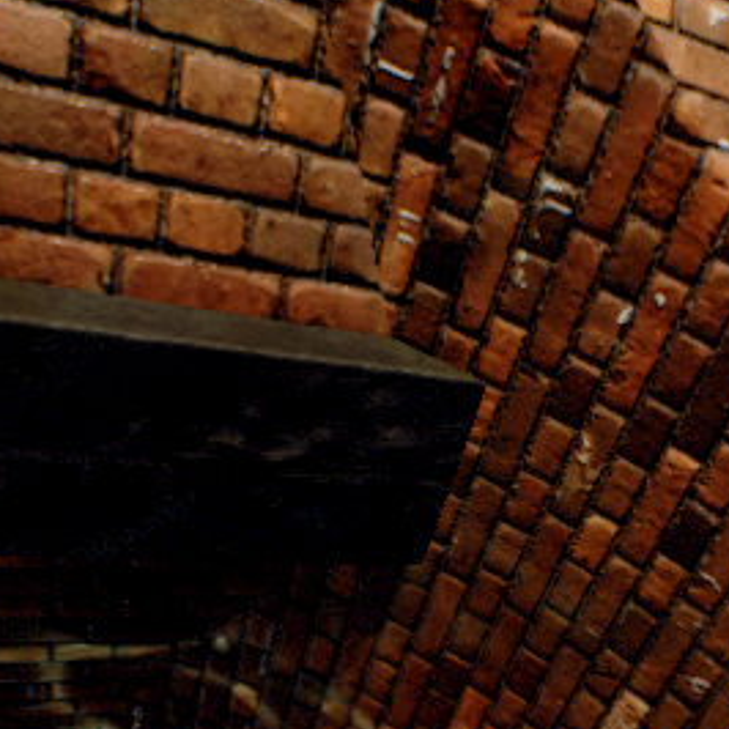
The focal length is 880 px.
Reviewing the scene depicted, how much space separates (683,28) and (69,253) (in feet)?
3.94

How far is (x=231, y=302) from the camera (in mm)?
1944

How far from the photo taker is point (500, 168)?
181 centimetres

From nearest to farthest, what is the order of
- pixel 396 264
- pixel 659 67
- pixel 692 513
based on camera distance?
1. pixel 659 67
2. pixel 692 513
3. pixel 396 264

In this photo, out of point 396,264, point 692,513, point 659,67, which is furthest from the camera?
point 396,264

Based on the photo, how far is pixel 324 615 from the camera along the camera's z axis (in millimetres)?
2451

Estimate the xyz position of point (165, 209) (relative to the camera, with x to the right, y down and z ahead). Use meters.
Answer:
(-0.35, -0.27, 1.87)

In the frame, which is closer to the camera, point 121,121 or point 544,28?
point 544,28

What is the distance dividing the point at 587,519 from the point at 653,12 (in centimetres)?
102

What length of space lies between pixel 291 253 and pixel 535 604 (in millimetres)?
992

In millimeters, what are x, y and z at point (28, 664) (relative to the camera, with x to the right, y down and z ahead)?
(-914, 856, 2582)

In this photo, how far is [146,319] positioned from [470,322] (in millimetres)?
643

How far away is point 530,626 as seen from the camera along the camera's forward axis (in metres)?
2.12

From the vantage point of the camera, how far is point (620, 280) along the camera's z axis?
175cm

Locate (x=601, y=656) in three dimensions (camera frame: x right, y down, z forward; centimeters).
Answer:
(58, 71, 201)

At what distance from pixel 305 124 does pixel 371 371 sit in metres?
0.48

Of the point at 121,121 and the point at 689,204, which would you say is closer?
the point at 689,204

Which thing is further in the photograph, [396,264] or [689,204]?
[396,264]

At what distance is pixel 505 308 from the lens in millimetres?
1901

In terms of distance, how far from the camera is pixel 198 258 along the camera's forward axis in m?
1.90

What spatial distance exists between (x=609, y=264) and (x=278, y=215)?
671mm

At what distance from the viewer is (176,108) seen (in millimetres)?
1818

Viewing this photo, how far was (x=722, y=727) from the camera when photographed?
180cm
